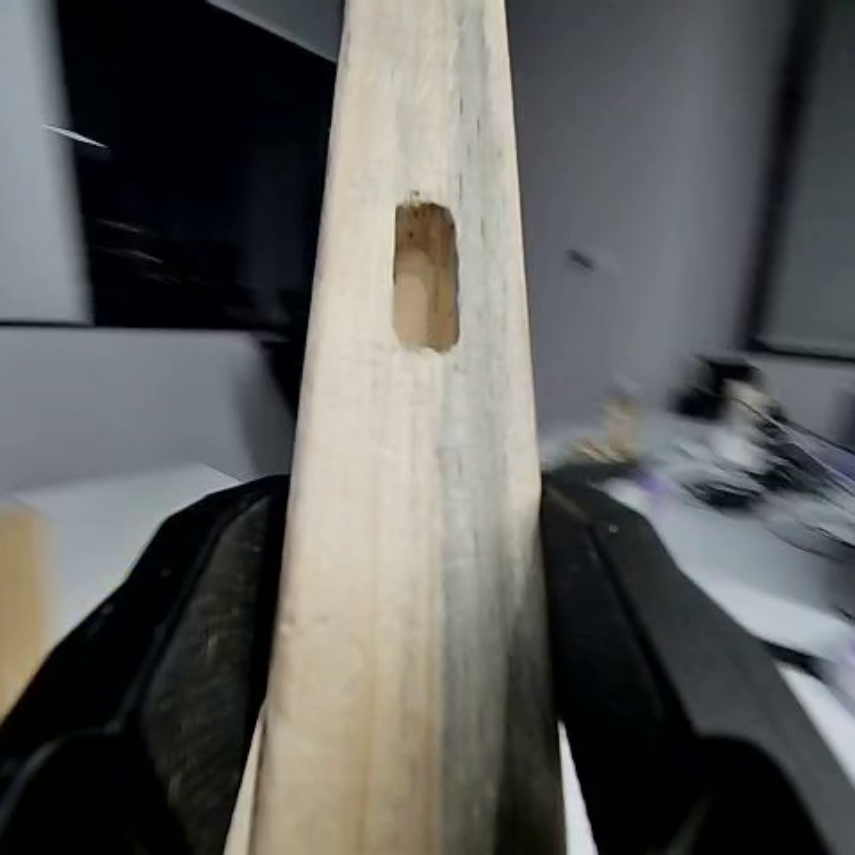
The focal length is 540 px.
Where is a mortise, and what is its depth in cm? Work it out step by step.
Position in the image: (424, 223)
Opposite edges: (394, 277), (456, 277)
Apparent size = 456 − 394 = 62 px
Actual size ≈ 1.1 cm
Distance = focal length × actual size / apparent size = 540 × 1.1 / 62 = 9.6 cm
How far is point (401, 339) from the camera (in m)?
0.091
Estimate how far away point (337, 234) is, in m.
0.092
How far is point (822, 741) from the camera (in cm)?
5.0
